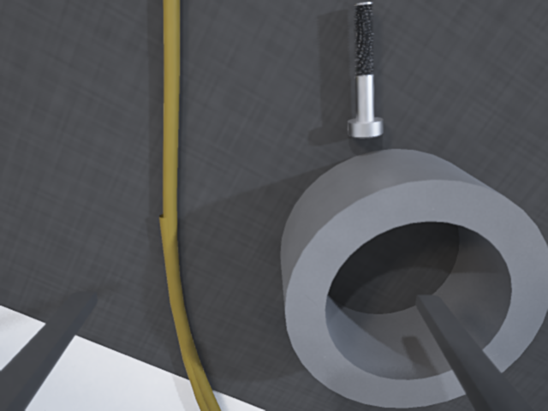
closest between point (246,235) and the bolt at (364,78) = the bolt at (364,78)
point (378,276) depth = 21.9 cm
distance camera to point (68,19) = 17.2 cm
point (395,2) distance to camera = 17.3 cm
